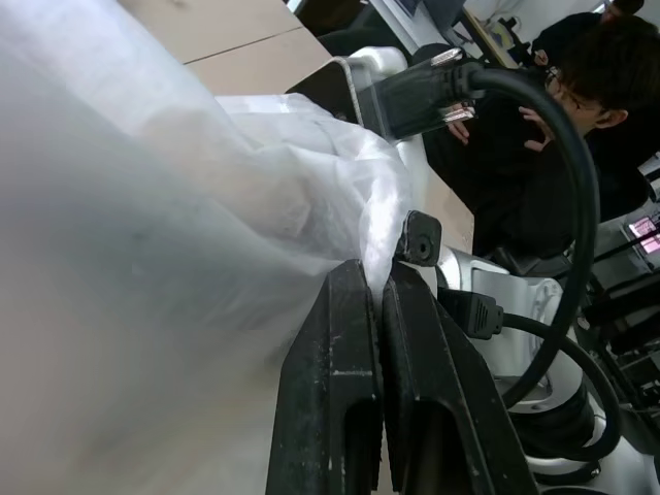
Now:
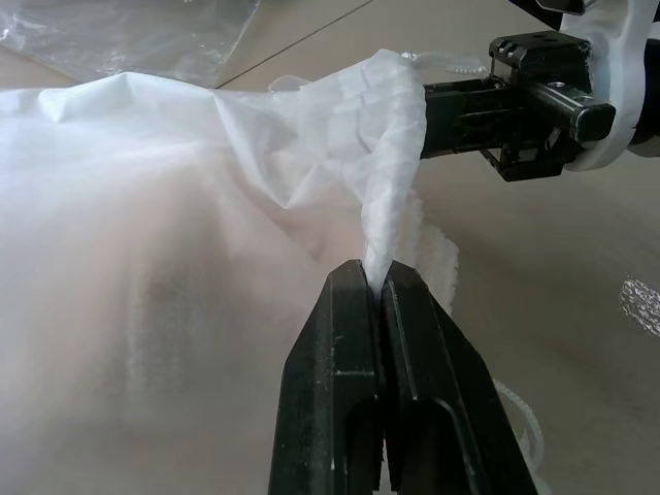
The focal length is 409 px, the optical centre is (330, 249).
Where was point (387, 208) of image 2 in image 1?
moved
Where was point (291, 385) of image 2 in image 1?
on the gripper
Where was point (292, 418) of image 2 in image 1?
on the gripper
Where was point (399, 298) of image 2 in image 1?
on the gripper
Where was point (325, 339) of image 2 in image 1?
on the gripper
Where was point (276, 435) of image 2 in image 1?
on the gripper
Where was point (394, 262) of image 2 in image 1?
on the gripper
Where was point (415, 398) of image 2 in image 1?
on the gripper
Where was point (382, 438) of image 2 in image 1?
on the gripper
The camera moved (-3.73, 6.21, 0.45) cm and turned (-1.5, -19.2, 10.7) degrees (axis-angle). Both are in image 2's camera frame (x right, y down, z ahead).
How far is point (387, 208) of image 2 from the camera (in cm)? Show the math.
In image 1: it moved, so can't triangulate
Depth ≈ 8.6 cm
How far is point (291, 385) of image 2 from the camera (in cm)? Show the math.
In image 1: it moves with the camera, so can't triangulate
Depth ≈ 6.1 cm
